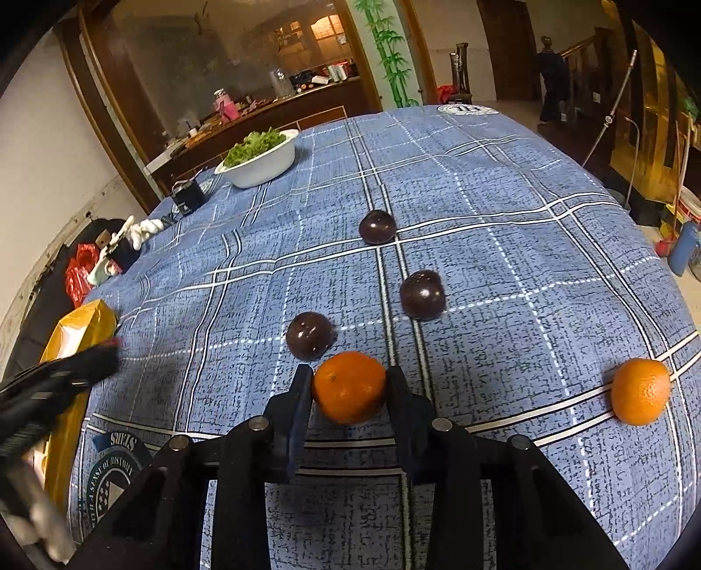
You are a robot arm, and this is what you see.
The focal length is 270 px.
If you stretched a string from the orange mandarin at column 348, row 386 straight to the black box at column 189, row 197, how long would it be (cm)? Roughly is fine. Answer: About 46 cm.
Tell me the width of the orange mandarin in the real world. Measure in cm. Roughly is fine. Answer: About 3 cm.
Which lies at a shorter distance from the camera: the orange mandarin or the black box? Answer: The orange mandarin.
